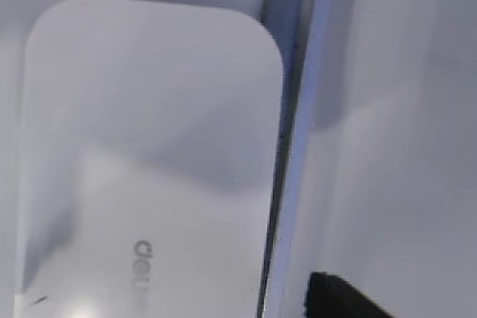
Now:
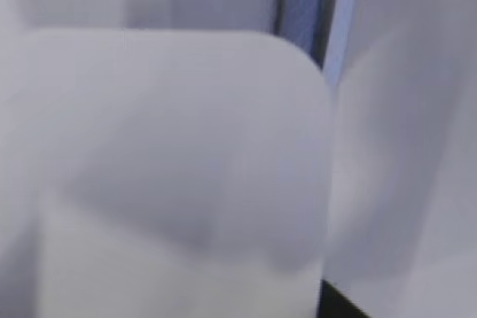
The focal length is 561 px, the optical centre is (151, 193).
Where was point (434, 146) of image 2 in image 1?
[398, 183]
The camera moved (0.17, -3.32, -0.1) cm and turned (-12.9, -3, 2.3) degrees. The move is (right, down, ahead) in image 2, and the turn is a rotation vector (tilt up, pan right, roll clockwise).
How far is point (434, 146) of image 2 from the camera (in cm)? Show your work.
In image 1: (398, 183)
Lens distortion: small
With the camera's turn undone = (398, 183) rotated by (12.9, 3, -2.3) degrees = (440, 41)
Parallax in y = 41 - 146 = -105 px
Pixels from centre = 41 - 193 = -152 px
Depth = (focal length * move down - pixels from centre * move ahead) / parallax = (561 * (-3.32) - (-152) * (-0.1)) / (-105) = (-1862.52 - 15.2) / (-105) = -1877.72 / (-105) = 17.9 cm
